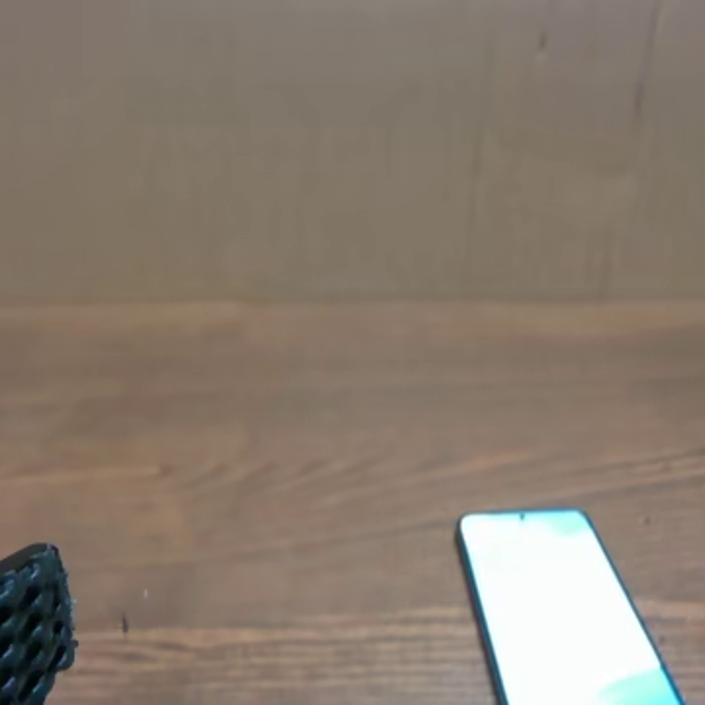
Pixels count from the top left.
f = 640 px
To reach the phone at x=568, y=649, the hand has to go right.
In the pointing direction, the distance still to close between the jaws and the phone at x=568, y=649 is 5.1 in.
